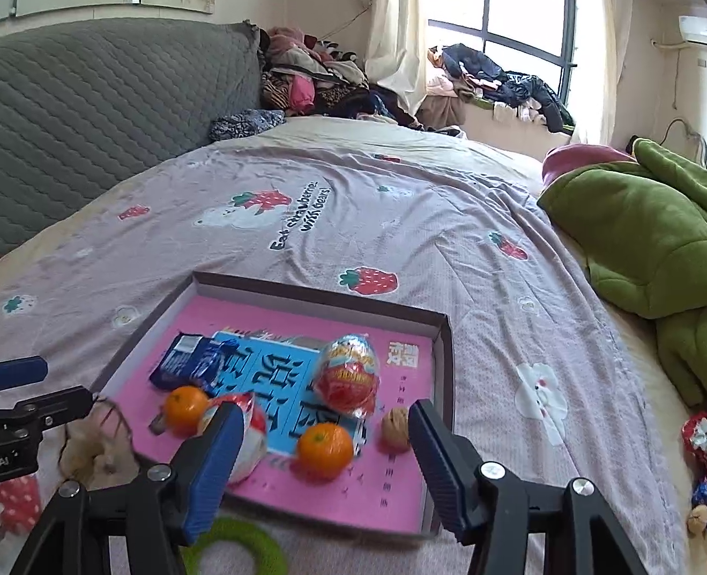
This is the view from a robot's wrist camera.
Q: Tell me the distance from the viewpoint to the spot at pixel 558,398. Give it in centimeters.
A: around 28.1 cm
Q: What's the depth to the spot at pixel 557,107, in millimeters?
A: around 2074 mm
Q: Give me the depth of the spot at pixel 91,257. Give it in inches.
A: around 16.3 in
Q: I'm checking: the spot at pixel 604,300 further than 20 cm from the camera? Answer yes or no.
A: yes
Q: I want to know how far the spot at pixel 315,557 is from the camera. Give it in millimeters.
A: around 159 mm
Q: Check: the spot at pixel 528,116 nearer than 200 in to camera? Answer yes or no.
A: yes
